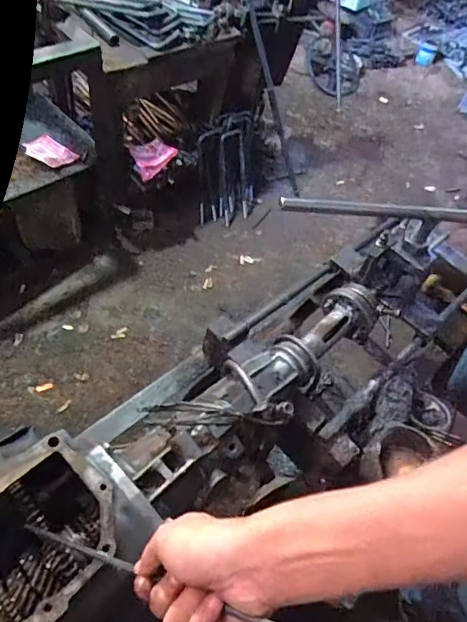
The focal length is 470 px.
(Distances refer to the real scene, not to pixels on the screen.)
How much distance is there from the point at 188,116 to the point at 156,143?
363mm

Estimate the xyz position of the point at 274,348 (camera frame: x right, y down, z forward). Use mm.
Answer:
(60, 55, 689)

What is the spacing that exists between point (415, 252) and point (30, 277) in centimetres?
128.9

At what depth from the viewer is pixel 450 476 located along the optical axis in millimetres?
295

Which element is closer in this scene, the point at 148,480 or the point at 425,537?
the point at 425,537

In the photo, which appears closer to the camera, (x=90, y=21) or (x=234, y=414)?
(x=234, y=414)

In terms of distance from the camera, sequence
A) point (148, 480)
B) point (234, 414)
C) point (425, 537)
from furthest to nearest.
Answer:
point (234, 414) > point (148, 480) > point (425, 537)

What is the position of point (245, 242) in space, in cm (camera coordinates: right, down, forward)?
(4.9, -27.2, 186.7)

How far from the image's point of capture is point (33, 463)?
48.6 cm

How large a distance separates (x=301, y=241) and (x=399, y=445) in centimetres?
136.1

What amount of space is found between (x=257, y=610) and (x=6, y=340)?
136.9 cm

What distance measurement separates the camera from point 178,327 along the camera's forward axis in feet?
5.219

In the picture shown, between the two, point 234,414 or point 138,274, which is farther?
point 138,274

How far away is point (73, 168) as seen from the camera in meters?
1.501

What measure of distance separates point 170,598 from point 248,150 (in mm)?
1927

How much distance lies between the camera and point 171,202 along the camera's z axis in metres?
1.789

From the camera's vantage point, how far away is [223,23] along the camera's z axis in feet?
5.025

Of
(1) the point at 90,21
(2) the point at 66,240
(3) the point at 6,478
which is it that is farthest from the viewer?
(2) the point at 66,240

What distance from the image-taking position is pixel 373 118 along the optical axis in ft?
8.603

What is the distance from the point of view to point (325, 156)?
238.1cm

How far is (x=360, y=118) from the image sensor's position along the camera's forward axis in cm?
259.3

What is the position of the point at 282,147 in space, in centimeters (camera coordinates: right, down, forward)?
(21.9, -73.3, 211.8)

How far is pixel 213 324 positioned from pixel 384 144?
1.500 m
